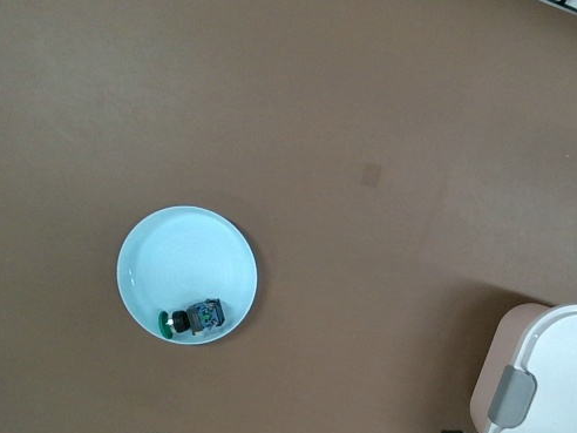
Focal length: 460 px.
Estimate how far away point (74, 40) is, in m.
0.582
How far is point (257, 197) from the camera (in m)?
0.611
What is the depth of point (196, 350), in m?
0.636
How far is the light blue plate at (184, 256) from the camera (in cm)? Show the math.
True size ≈ 18.6 cm
Opposite edges: (117, 275), (256, 275)
Size in pixels = 256 − 117 = 139 px
Distance = focal length × true size / size in pixels = 460 × 18.6 / 139 = 61.6 cm
